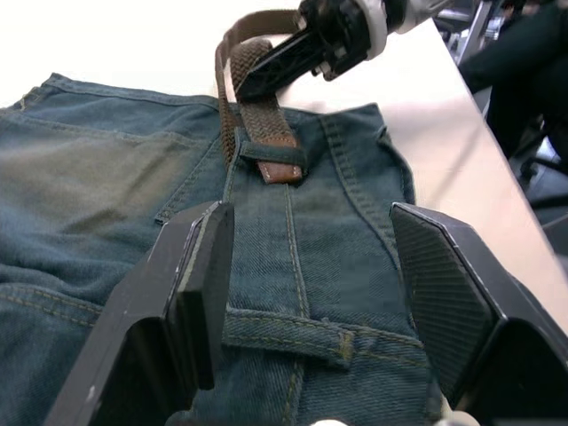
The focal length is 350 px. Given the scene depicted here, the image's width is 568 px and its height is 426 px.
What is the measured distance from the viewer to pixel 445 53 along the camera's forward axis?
43.3cm

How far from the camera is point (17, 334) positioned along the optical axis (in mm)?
161

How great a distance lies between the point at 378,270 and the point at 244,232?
3.10 inches

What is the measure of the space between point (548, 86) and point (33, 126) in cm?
107.4

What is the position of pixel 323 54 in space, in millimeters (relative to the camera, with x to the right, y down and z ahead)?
(30, -116, 255)

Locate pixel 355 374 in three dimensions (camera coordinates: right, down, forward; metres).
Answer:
(0.029, 0.064, 0.136)

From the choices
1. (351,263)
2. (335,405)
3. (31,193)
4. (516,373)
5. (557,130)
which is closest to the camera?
(516,373)

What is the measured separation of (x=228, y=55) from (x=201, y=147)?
0.10 metres

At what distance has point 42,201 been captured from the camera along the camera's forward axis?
240mm

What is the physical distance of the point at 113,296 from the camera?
0.06 metres

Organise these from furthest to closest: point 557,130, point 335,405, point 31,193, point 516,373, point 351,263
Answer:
1. point 557,130
2. point 31,193
3. point 351,263
4. point 335,405
5. point 516,373

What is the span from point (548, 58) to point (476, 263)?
1.08 meters

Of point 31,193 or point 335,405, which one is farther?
point 31,193

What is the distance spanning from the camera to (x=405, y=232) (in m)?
0.09

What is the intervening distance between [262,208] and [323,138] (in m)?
0.09

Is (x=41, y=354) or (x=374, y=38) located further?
(x=374, y=38)

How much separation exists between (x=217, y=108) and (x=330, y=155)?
0.13 metres

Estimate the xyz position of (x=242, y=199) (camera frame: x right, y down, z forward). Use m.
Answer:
(-0.027, -0.009, 0.233)

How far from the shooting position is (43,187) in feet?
0.82

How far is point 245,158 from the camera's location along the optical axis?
0.26m

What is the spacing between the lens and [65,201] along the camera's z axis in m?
0.24

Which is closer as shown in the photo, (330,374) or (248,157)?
(330,374)

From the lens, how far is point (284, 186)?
0.24 metres
